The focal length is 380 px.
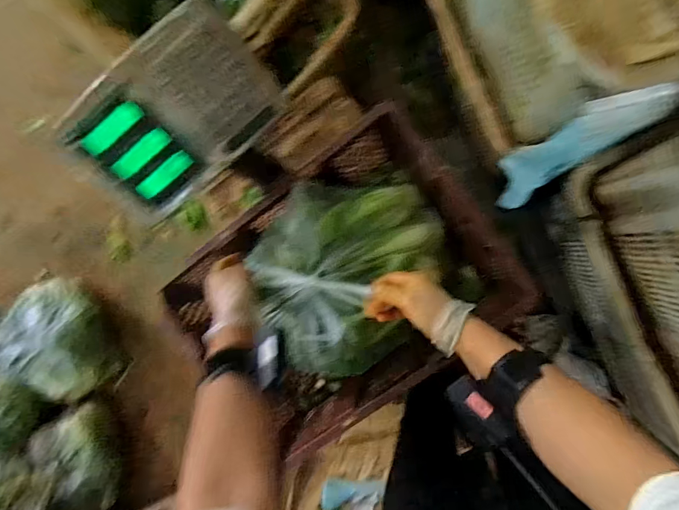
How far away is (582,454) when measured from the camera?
319 millimetres

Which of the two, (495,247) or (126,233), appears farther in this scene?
(126,233)

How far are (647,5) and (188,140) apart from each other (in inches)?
19.47

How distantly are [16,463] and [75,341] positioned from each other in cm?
37.1

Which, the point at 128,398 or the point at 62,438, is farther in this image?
the point at 128,398

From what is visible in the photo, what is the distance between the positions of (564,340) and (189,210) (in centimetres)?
122.5

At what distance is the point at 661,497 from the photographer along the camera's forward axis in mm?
246

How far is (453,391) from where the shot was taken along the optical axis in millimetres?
380

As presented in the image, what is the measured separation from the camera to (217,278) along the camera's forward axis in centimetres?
52.2

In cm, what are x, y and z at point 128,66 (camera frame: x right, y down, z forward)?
(-21.5, -19.3, 40.7)

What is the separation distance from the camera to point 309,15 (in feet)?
2.964

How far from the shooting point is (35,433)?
125.0 centimetres

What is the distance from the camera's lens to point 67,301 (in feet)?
4.219

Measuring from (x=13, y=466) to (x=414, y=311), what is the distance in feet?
4.544

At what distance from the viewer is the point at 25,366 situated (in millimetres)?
1252

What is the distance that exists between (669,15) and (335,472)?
136.4 centimetres

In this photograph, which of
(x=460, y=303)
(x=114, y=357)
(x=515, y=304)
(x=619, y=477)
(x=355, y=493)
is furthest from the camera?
(x=114, y=357)

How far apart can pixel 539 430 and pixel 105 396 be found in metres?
1.447

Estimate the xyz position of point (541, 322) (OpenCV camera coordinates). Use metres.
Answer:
(0.596, 0.197, 1.086)

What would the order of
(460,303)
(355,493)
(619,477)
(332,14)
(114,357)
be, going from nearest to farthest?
(619,477) < (460,303) < (332,14) < (355,493) < (114,357)

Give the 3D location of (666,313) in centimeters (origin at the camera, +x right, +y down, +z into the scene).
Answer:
(50.6, 9.1, 56.2)

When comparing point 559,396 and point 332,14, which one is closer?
point 559,396

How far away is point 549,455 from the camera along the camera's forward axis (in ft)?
1.108
